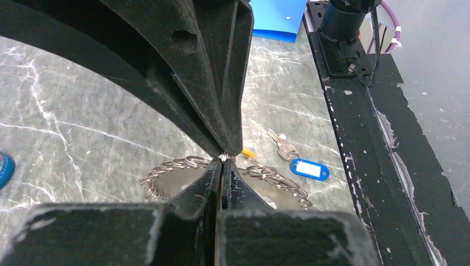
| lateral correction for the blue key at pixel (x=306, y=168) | Right 9.7 centimeters |
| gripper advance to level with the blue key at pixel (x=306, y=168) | 7.9 centimeters |
